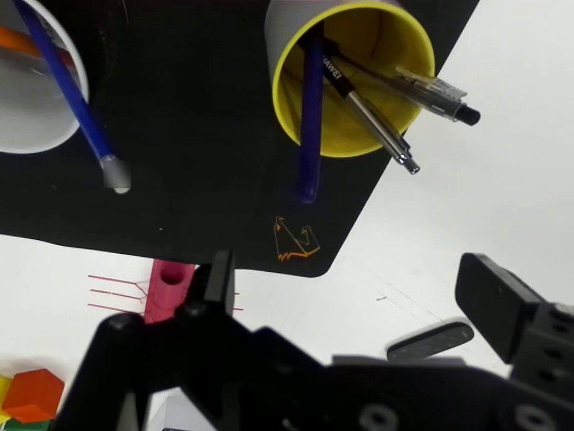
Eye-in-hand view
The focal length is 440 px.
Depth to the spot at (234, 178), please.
38.1 centimetres

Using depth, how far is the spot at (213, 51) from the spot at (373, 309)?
36.2 centimetres

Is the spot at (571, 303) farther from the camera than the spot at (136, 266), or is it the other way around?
the spot at (571, 303)

